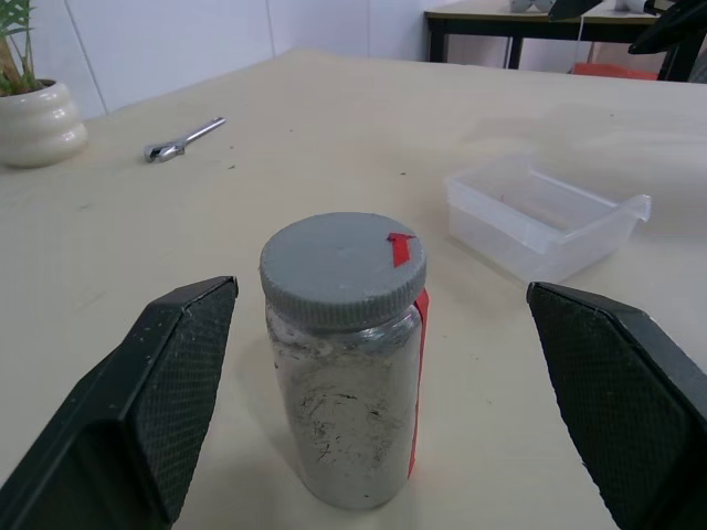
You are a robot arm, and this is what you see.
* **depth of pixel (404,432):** 14 centimeters
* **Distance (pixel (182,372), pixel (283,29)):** 89 centimeters
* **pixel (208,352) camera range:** 8 centimeters
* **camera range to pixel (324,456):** 13 centimeters
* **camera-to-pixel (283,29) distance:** 82 centimeters
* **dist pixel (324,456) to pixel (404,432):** 3 centimeters
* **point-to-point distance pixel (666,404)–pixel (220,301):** 8 centimeters
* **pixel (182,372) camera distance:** 7 centimeters
